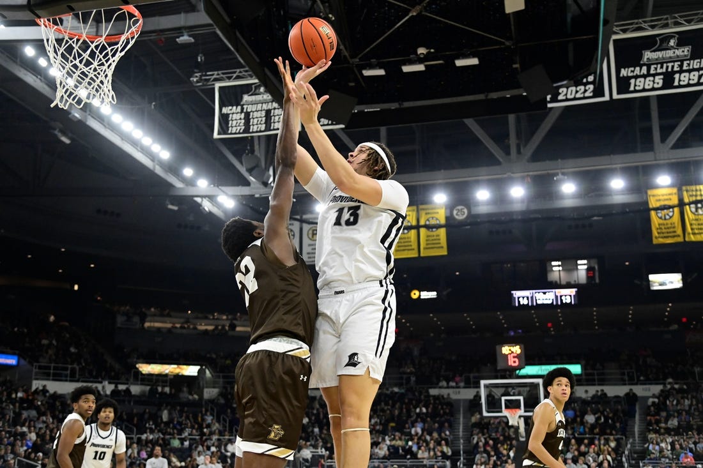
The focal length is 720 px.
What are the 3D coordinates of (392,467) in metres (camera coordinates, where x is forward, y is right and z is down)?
(19.56, 1.12, 6.34)

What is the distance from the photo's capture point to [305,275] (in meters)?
4.32

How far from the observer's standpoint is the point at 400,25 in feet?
30.2

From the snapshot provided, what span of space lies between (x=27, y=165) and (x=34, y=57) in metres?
12.5

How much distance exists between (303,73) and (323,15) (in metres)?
4.99

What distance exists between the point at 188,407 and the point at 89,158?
10962mm

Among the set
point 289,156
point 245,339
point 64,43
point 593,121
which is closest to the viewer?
point 289,156

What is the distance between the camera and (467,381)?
33.4 meters

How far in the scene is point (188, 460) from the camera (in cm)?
2105

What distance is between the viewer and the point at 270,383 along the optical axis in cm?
396

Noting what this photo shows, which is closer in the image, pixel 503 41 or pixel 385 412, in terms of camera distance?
pixel 503 41

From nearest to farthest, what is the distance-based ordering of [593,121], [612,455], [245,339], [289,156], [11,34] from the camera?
[289,156]
[11,34]
[612,455]
[593,121]
[245,339]

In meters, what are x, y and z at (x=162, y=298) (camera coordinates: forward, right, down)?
(37.34, -9.78, 3.34)

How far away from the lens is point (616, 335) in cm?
3684

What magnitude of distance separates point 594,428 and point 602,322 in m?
11.2

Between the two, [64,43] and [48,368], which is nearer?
[64,43]

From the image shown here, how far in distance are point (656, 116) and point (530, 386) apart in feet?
26.0

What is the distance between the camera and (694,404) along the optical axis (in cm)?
2672

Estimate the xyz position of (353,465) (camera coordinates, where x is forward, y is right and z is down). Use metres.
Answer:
(3.89, 0.01, 1.25)

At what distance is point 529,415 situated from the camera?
21.1m

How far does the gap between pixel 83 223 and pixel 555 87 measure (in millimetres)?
25560

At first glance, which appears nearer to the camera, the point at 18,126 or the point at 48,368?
the point at 18,126

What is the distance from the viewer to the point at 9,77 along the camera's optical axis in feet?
50.1
